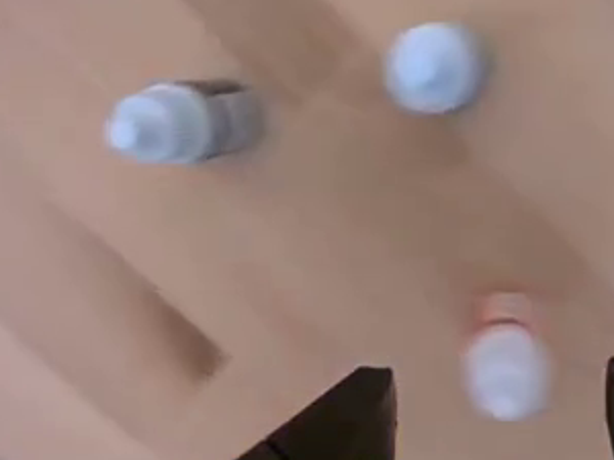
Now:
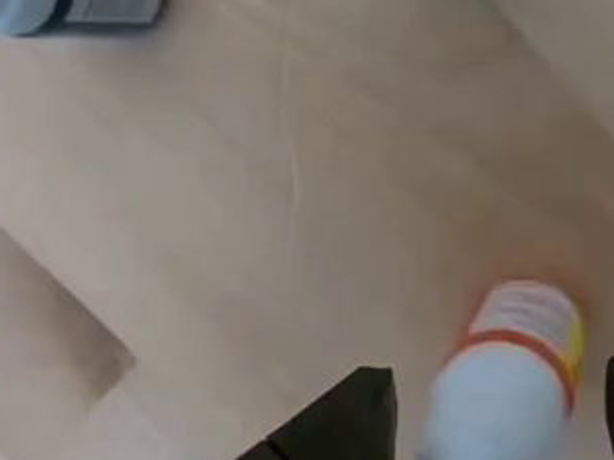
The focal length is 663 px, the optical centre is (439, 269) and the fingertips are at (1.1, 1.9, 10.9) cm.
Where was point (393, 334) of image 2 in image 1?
[405, 332]
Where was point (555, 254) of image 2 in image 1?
[504, 275]
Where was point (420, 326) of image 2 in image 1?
[422, 326]
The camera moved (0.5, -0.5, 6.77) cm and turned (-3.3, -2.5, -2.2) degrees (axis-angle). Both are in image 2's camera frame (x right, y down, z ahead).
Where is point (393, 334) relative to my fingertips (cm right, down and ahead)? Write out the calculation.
Match in image 1: (405, 332)
Lens distortion: small
Corrected for the turn = (405, 332) rotated by (3.3, 2.5, 2.2) degrees = (432, 293)
Shift in y = 293 - 334 = -41 px
Pixels from centre = 293 - 269 = 24 px
Depth = (focal length * move down - pixels from centre * move ahead) / shift = (663 * (-0.5) - 24 * 6.77) / (-41) = (-331.5 - 162.48) / (-41) = -493.98 / (-41) = 12.0 cm
Right of the camera = (x - centre x) * depth / focal length = (393 - 439) * 12.0 / 663 = -0.8 cm
Down from the camera = (y - centre y) * depth / focal length = (334 - 269) * 12.0 / 663 = 1.2 cm
From the fingertips = (right, down, depth) - fingertips = (-0.8, 1.2, 12.0) - (1.1, 1.9, 10.9) = (-1.9, -0.7, 1.1) cm
Is that point where the fingertips would close? maybe
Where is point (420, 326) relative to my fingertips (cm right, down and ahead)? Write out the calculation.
Match in image 1: (422, 326)
Lens distortion: small
Corrected for the turn = (422, 326) rotated by (3.3, 2.5, 2.2) degrees = (450, 288)
Shift in y = 288 - 326 = -38 px
Pixels from centre = 288 - 269 = 19 px
Depth = (focal length * move down - pixels from centre * move ahead) / shift = (663 * (-0.5) - 19 * 6.77) / (-38) = (-331.5 - 128.63) / (-38) = -460.13 / (-38) = 12.1 cm
Right of the camera = (x - centre x) * depth / focal length = (420 - 439) * 12.1 / 663 = -0.3 cm
Down from the camera = (y - centre y) * depth / focal length = (326 - 269) * 12.1 / 663 = 1.0 cm
From the fingertips = (right, down, depth) - fingertips = (-0.3, 1.0, 12.1) - (1.1, 1.9, 10.9) = (-1.4, -0.9, 1.2) cm
Is that point where the fingertips would close? maybe
